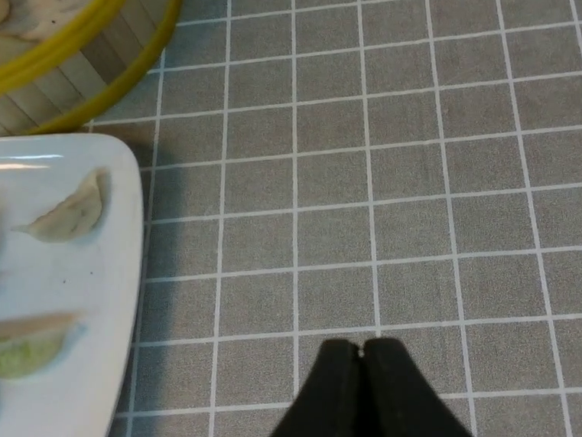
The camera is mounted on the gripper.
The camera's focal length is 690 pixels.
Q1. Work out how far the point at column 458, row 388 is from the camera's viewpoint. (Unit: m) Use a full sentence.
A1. In this image, the depth of the point at column 458, row 388 is roughly 0.367 meters.

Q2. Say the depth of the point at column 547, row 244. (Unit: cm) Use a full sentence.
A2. Seen from the camera, the point at column 547, row 244 lies at a depth of 38.8 centimeters.

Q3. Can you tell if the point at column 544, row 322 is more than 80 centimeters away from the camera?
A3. No.

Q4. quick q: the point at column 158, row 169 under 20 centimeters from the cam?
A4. No.

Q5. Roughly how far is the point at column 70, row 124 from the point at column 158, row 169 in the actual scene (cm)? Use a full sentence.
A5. The Euclidean distance from the point at column 70, row 124 to the point at column 158, row 169 measures 7.3 centimeters.

